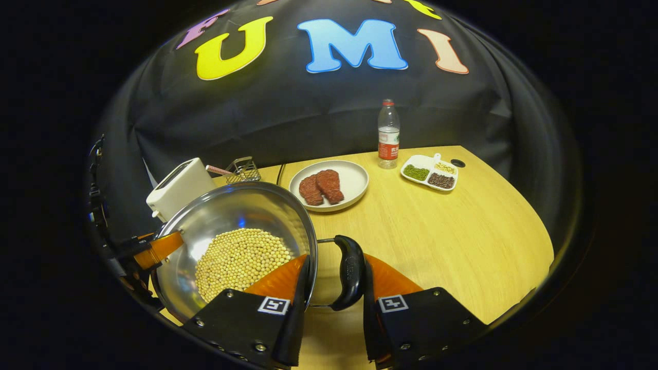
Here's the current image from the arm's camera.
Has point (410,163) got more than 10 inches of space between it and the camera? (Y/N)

Y

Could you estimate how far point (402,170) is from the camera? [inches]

roughly 16.6 inches

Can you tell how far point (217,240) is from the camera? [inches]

roughly 8.3 inches

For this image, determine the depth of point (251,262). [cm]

roughly 18.1 centimetres

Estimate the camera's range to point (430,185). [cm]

roughly 35.5 centimetres

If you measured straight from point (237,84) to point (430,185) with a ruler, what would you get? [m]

roughly 0.685 metres

